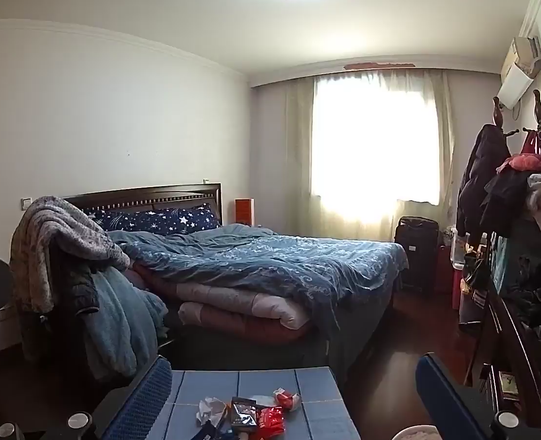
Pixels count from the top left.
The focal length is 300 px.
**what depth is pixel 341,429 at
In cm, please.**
53.5

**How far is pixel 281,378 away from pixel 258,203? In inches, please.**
135.8

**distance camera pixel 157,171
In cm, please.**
282.5

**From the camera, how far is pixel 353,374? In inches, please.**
58.8

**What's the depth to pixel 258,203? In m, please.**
4.133

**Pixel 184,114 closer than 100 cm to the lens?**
nope

